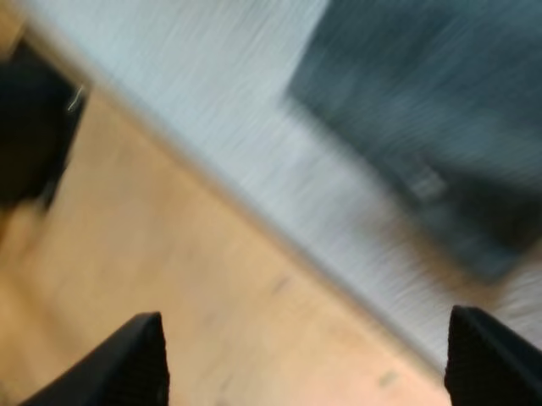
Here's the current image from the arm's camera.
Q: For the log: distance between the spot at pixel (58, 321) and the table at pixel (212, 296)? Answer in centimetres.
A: They're about 15.3 cm apart.
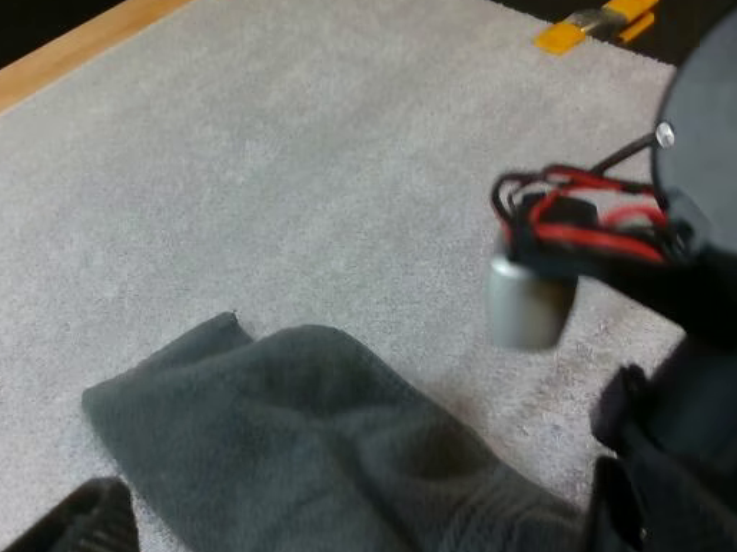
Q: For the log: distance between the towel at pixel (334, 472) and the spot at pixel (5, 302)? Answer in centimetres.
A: They're about 23.2 cm apart.
